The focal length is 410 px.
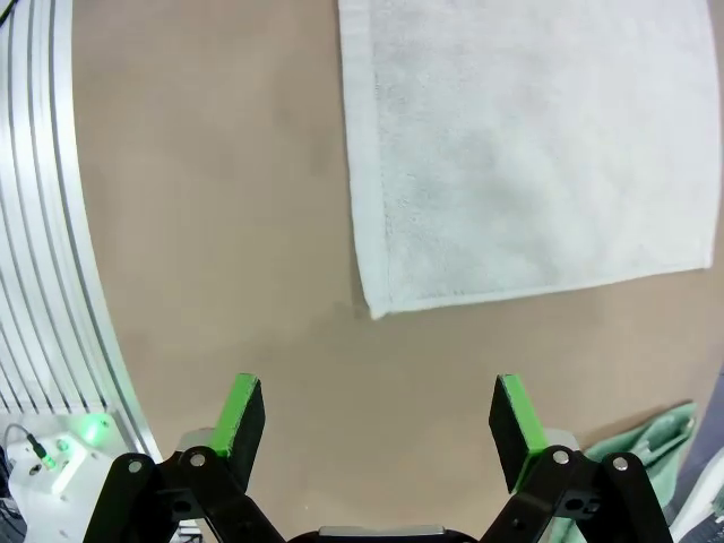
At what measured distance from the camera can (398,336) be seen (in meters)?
0.27

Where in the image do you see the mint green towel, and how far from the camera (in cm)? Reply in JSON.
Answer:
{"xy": [671, 445], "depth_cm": 32.5}

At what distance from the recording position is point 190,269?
23.0 cm

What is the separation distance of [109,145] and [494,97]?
0.761 feet

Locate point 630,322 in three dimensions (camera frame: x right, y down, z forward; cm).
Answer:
(22.6, 3.6, 29.6)

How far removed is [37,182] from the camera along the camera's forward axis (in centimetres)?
31.5

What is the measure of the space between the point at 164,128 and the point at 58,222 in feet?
0.78

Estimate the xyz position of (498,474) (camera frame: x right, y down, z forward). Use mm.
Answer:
(120, 174, 326)

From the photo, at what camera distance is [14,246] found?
1.076 feet

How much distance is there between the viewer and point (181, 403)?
25.8 centimetres

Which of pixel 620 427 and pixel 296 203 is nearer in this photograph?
pixel 296 203

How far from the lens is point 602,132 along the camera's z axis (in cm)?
23.9

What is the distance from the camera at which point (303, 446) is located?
0.930ft

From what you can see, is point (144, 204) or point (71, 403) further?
point (71, 403)

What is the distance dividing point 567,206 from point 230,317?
23.3 cm

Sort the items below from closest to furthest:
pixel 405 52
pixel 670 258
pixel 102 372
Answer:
pixel 405 52 → pixel 670 258 → pixel 102 372

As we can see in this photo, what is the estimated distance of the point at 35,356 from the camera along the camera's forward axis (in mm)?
369

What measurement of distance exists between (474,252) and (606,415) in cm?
23.0
